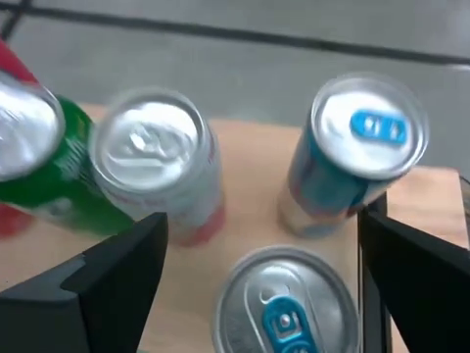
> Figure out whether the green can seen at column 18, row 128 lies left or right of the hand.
left
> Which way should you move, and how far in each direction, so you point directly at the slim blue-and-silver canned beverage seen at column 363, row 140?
right: 4.2cm, up: 2.1cm
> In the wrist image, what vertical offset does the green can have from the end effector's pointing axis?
up: 2.3cm
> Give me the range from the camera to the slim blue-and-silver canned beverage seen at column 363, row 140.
13.7cm
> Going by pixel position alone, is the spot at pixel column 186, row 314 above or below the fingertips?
below
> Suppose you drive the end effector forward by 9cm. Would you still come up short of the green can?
no
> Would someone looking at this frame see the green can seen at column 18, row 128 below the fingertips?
no
